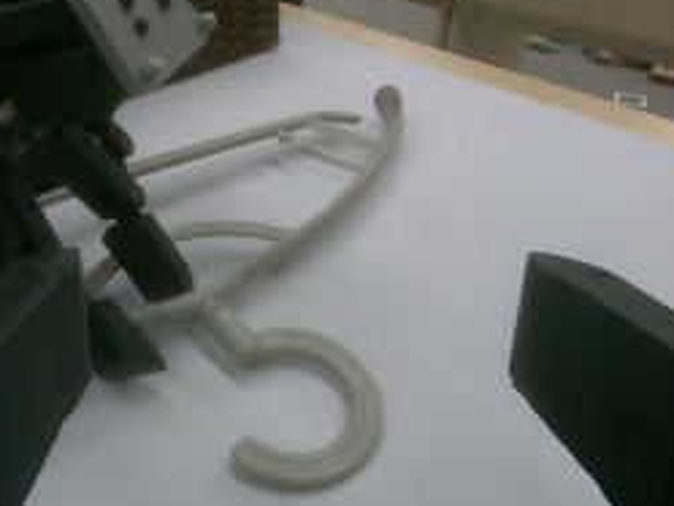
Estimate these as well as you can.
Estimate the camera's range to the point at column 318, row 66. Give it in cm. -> around 47.7 centimetres
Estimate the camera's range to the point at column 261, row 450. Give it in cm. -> around 20.0 centimetres
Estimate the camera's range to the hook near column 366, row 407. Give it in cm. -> around 22.1 centimetres
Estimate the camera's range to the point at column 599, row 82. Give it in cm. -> around 220.2 centimetres
